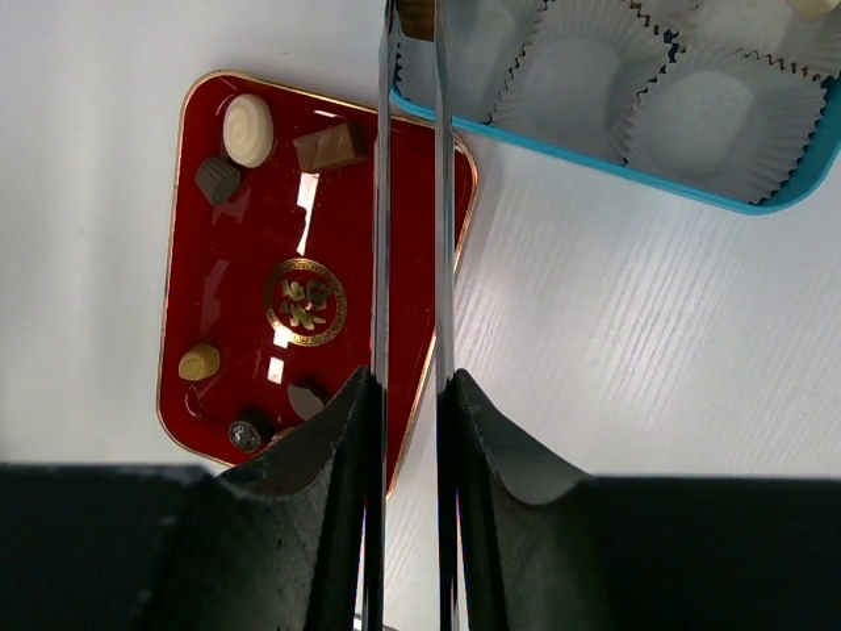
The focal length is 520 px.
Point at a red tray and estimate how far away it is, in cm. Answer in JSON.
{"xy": [293, 226], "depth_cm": 30.1}
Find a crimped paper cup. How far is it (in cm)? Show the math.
Position in the image: (723, 125)
Edges: (640, 94), (805, 145)
Span in pixels = √((805 − 640)² + (145 − 94)²) = 173 px
Real span ≈ 7.3 cm
Distance = focal length × real span ÷ span in pixels = 520 × 7.3 ÷ 173 = 21.9 cm
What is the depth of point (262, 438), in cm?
33.2
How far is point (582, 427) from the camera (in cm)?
30.2
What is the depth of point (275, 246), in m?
0.307
